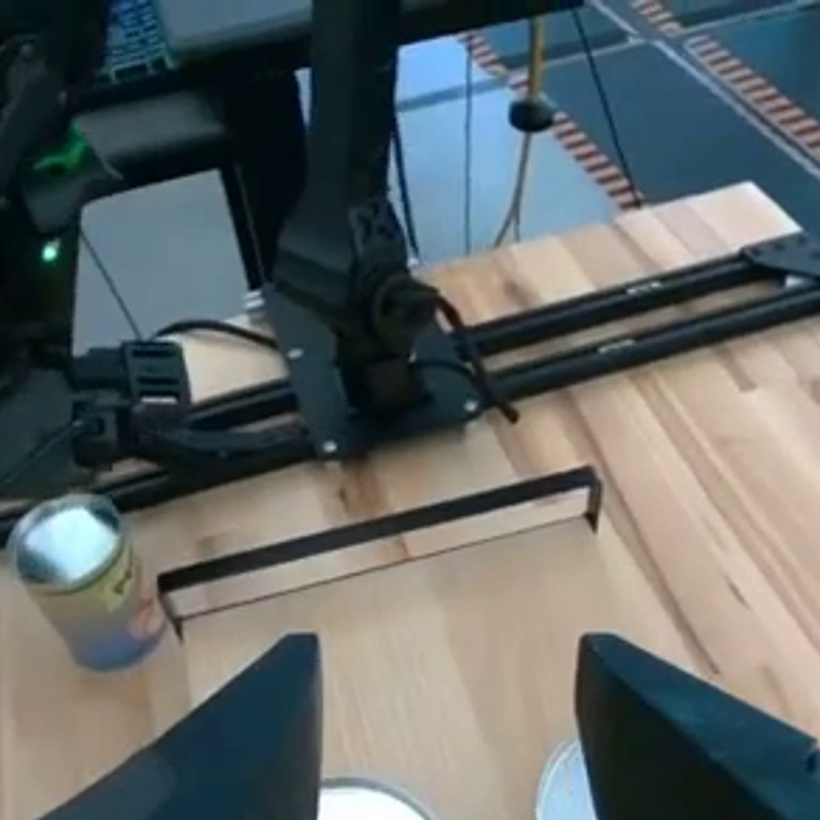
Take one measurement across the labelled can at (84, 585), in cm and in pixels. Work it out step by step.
Real size ≈ 6.2 cm
Edges: (40, 608), (138, 559)
Size in pixels = √((138 − 40)² + (608 − 559)²) = 110 px
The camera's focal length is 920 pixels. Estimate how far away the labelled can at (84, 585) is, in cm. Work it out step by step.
Distance from the camera = focal length × real size ÷ size in pixels = 920 × 6.2 ÷ 110 = 51.9 cm
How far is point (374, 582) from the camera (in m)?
0.428
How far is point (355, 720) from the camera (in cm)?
38.3
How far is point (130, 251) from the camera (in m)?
2.283
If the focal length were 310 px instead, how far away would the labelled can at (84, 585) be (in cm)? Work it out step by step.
Distance from the camera = focal length × real size ÷ size in pixels = 310 × 6.2 ÷ 110 = 17.5 cm
